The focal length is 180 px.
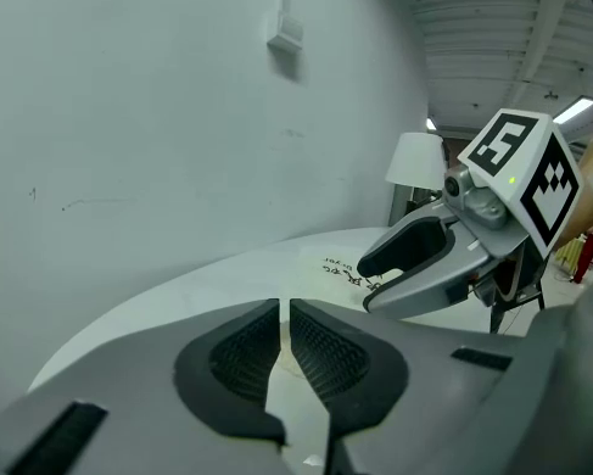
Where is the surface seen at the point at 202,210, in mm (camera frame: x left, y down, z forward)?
(197, -54, 355)

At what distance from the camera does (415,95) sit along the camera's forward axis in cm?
106.0

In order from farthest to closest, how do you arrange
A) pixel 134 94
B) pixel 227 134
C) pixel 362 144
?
pixel 362 144
pixel 227 134
pixel 134 94

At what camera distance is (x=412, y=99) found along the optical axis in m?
1.007

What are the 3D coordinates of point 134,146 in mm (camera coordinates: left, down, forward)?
(278, -147, 223)

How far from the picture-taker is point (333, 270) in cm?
30.1

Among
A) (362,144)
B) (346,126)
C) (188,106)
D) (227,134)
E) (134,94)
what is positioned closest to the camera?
(134,94)

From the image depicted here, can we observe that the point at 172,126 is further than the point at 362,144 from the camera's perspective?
No

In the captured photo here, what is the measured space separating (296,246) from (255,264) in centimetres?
14.4

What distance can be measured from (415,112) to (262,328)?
5.735 feet

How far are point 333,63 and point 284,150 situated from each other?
0.371 metres

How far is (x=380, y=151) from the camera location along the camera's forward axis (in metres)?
0.831

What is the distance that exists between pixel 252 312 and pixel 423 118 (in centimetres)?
206.3

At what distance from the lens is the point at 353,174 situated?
28.10 inches

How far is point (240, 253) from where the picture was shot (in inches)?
18.10

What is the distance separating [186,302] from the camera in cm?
29.0

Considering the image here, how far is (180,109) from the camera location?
25.0cm

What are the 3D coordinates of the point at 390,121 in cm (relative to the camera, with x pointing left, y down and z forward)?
(-52.5, -62.1, 82.4)

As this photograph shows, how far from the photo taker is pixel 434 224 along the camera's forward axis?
0.480 feet

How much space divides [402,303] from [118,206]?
1.354ft

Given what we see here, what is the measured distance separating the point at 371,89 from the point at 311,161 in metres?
0.523

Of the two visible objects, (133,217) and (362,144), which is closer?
(133,217)

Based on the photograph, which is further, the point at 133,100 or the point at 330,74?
the point at 330,74
